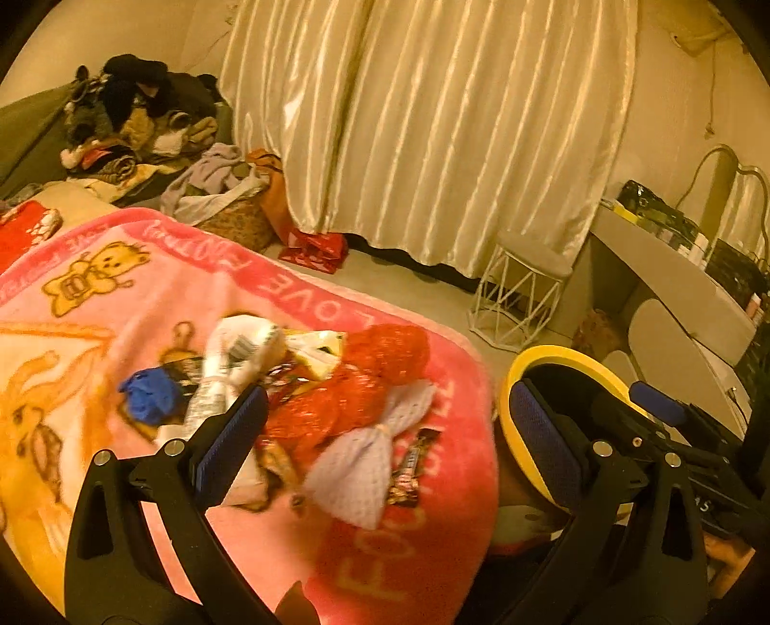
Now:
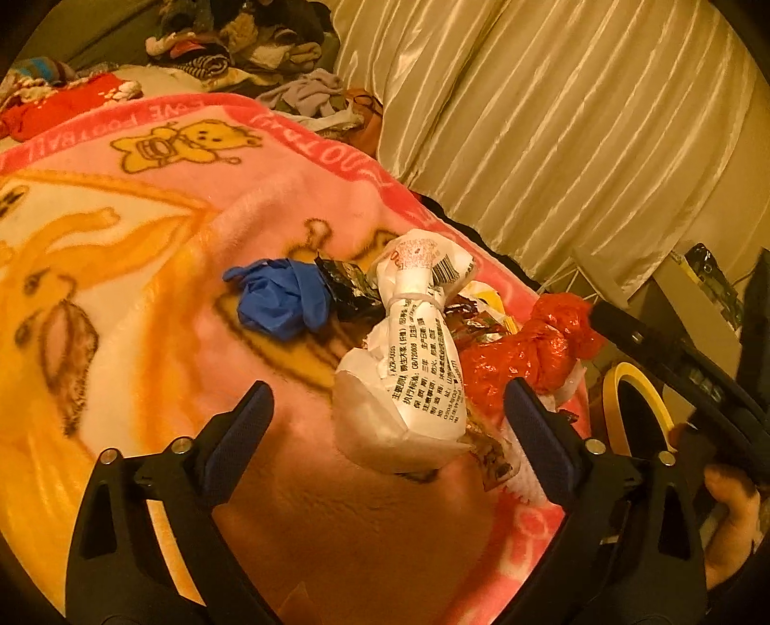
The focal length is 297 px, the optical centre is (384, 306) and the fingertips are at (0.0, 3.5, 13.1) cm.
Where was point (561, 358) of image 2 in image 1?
[364, 393]
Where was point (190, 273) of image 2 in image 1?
[98, 392]
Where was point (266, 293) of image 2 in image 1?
[135, 397]
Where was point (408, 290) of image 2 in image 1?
[208, 375]
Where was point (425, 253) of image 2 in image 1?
[219, 341]
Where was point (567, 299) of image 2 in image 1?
[369, 335]
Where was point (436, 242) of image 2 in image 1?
[230, 328]
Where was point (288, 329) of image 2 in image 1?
[153, 417]
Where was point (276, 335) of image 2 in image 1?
[149, 422]
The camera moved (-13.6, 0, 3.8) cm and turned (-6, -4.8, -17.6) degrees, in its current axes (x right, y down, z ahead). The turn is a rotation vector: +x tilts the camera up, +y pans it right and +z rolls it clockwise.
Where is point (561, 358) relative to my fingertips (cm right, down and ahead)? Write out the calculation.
In image 1: (364, 393)
Lens distortion: too large to triangulate
Depth by eye ≈ 17.8 cm
Right of the camera ≈ 12.3 cm
Down from the camera ≈ 3.6 cm
Offset = (right, down, depth) - fingertips = (12.3, 3.6, 17.8) - (0.0, 3.5, 13.1) = (12.3, 0.1, 4.7) cm
Is that point where the fingertips would close? no
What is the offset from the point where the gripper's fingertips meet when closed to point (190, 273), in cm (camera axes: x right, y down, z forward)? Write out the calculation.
In image 1: (98, 392)
Lens distortion: too large to triangulate
Depth by eye ≈ 14.8 cm
Right of the camera ≈ -11.6 cm
Down from the camera ≈ -1.9 cm
Offset = (right, down, depth) - fingertips = (-11.6, -1.9, 14.8) - (0.0, 3.5, 13.1) = (-11.6, -5.4, 1.7) cm
Is that point where the fingertips would close? no
